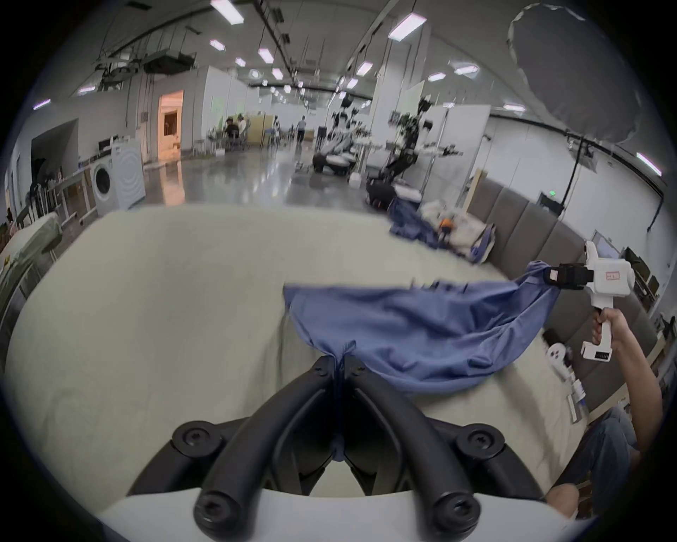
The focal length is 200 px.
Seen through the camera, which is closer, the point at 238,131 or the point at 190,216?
the point at 190,216

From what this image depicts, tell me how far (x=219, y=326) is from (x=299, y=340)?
150 millimetres

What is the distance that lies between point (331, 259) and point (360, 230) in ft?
0.81

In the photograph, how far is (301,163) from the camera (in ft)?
12.50

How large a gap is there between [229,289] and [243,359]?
167 mm

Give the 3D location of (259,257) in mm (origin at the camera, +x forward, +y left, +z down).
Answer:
(495, 206, -39)

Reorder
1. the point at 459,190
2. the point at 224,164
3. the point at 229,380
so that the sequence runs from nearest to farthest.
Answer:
1. the point at 229,380
2. the point at 459,190
3. the point at 224,164

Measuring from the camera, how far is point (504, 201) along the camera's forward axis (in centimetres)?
66.0

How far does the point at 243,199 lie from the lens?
6.788ft

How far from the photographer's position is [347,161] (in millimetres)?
3564

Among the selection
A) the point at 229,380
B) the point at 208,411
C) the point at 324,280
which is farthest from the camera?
the point at 324,280

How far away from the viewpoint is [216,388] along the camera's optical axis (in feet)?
0.75

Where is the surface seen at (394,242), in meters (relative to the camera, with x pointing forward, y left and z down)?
(0.708, -0.202, -0.106)

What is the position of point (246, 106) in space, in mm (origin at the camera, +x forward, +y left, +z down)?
(4424, 2893, -5217)

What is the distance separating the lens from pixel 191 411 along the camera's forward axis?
0.19 meters

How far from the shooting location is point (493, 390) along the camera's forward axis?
0.29 meters

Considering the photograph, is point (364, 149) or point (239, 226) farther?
point (364, 149)

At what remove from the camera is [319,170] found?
3.55 meters

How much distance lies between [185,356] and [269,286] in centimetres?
22.7

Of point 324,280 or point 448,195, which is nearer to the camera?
point 324,280

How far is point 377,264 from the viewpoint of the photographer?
1.869 ft

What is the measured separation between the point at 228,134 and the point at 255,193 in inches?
180.31

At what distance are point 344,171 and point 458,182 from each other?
2126 millimetres
